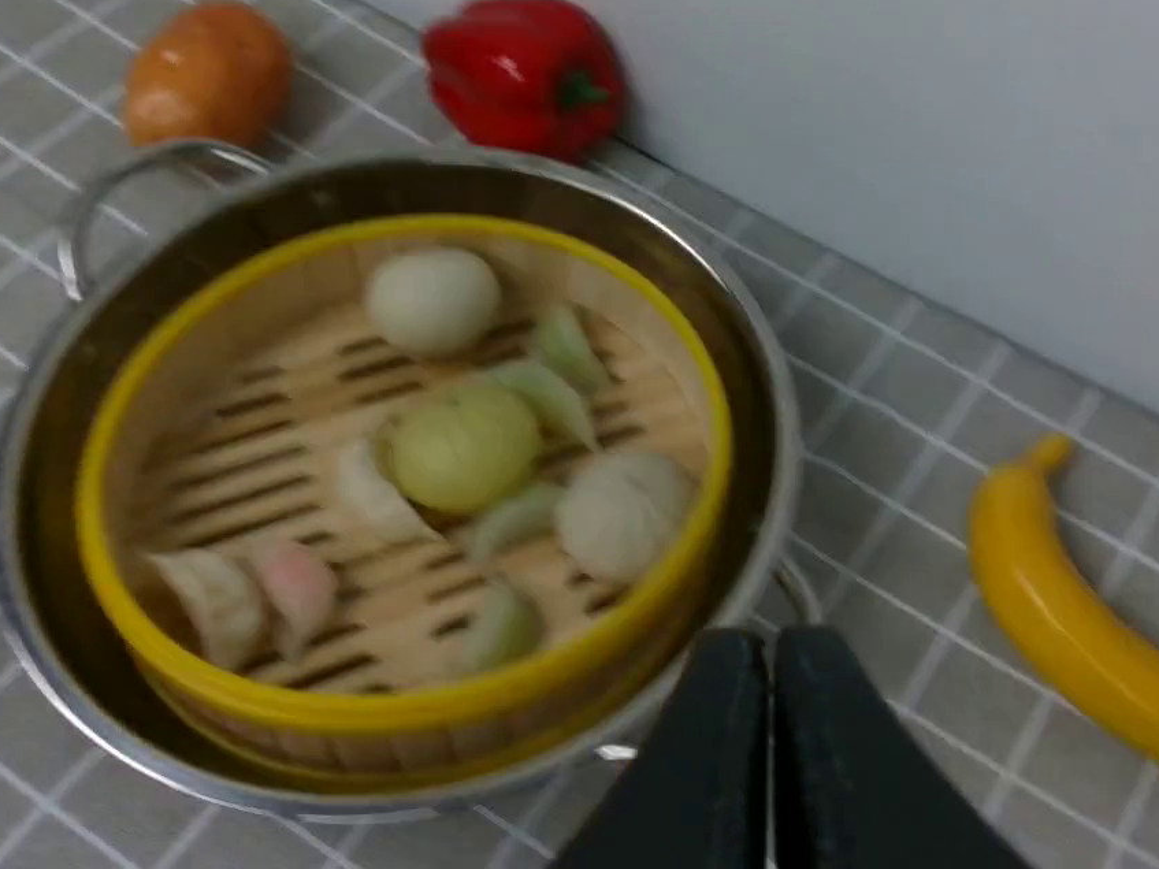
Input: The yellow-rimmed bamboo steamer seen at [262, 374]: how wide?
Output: 229 millimeters
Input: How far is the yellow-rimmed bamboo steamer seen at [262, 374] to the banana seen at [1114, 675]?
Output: 368 millimeters
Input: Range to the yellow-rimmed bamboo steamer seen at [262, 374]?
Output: 517 millimeters
